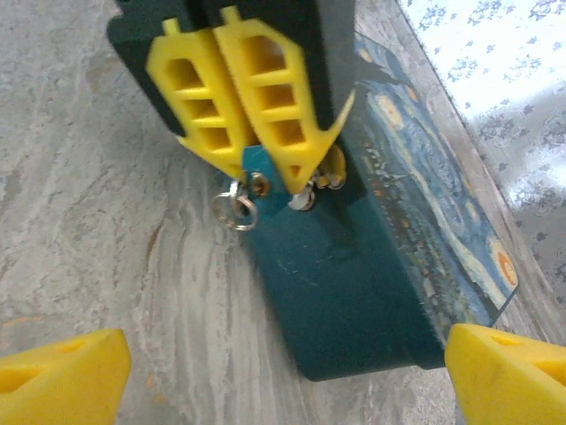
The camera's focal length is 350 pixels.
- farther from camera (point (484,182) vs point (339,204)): point (484,182)
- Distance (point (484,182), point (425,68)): 21 centimeters
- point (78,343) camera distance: 8 centimeters
